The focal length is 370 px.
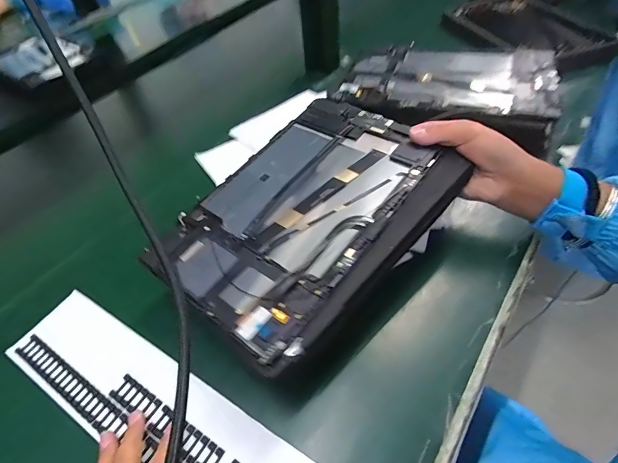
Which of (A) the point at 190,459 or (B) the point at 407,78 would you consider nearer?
(A) the point at 190,459

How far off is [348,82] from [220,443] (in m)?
0.406

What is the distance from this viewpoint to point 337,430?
25.4cm

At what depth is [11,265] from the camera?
726 millimetres

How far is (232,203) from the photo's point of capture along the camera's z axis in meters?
0.317

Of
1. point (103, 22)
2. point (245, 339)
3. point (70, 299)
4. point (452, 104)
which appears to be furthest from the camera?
point (103, 22)

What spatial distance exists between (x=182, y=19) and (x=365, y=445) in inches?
63.43

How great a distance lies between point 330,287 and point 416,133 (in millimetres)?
158

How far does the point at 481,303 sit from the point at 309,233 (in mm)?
158

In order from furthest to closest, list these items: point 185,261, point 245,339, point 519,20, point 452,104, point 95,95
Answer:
point 95,95, point 519,20, point 452,104, point 185,261, point 245,339

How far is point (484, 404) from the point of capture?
1.538 feet

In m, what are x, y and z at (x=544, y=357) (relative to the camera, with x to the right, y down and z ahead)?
(0.460, 0.247, 0.716)

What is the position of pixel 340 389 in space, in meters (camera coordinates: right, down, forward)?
(0.023, 0.116, 0.269)

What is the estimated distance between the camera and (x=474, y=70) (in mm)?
449

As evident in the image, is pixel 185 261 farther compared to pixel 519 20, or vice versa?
pixel 519 20

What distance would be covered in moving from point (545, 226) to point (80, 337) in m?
0.407

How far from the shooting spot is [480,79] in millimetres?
437

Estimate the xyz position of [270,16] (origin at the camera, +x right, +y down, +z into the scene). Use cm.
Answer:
(-7.0, -39.3, 67.0)

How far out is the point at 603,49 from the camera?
0.530 m

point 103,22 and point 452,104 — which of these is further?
point 103,22

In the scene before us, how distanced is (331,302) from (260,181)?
0.450 feet

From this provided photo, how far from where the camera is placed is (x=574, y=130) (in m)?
0.436

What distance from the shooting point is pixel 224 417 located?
10.53 inches
